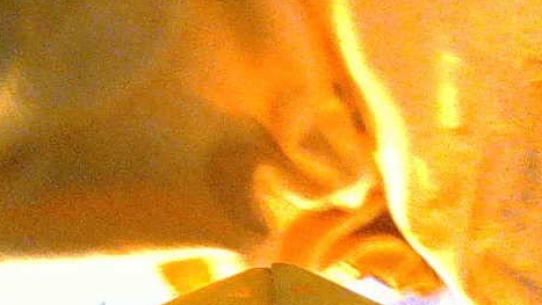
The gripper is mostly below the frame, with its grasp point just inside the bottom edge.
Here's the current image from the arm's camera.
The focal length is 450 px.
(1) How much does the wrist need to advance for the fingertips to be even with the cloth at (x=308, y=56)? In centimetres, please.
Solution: 5.6 cm or so.
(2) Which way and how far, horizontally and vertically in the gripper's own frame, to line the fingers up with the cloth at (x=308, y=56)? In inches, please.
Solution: Shift 0.4 in to the right and 1.2 in up.
